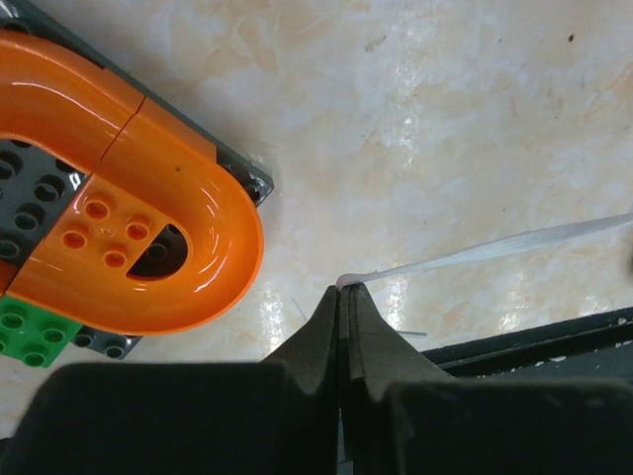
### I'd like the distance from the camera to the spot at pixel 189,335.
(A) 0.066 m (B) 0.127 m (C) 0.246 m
C

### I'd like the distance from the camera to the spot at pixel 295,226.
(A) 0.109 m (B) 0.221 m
B

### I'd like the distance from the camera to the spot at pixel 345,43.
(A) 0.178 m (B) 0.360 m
A

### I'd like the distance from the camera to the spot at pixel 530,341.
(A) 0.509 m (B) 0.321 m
B

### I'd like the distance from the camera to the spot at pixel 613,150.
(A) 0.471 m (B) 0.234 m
B

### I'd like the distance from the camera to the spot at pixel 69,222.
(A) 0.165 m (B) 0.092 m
A

